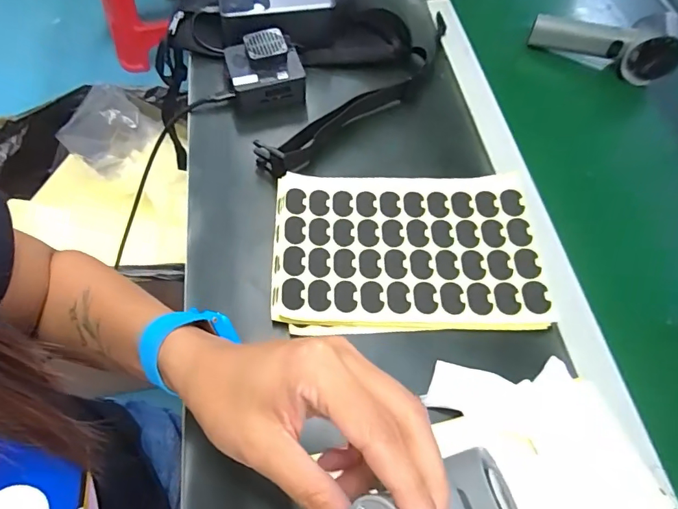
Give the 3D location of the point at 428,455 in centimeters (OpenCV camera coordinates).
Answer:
(3.5, 8.0, 17.8)

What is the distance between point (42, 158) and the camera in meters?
0.853

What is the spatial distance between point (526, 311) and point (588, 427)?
0.093m

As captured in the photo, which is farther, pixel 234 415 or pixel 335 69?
pixel 335 69

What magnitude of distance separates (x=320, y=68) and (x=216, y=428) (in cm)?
47.0

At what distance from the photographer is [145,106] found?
0.854m

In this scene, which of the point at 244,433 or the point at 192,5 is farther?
the point at 192,5

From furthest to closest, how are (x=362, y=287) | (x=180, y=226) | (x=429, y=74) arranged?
(x=180, y=226) → (x=429, y=74) → (x=362, y=287)

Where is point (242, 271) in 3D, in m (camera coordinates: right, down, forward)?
(-0.090, 0.016, 0.410)

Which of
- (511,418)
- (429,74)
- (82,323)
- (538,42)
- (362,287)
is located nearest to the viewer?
(82,323)

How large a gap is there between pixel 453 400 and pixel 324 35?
450mm

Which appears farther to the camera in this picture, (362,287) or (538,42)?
(538,42)

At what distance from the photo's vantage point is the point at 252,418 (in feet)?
0.604

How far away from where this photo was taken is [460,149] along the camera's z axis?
1.558ft

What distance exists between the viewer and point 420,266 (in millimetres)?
401

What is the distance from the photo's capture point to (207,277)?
0.406 m

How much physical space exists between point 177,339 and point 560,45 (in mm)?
577

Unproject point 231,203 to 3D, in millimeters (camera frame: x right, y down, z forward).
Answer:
(-108, -50, 444)

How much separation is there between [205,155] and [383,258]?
0.220 metres

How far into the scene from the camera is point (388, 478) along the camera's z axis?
6.38 inches

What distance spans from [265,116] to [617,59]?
416 millimetres

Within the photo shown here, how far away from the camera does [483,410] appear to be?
1.091 ft

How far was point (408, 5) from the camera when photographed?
626 millimetres
